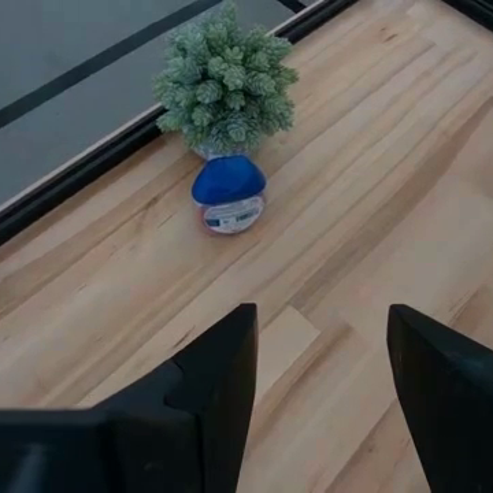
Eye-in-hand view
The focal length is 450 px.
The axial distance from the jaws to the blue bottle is 0.303m.
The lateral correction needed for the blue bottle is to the left.
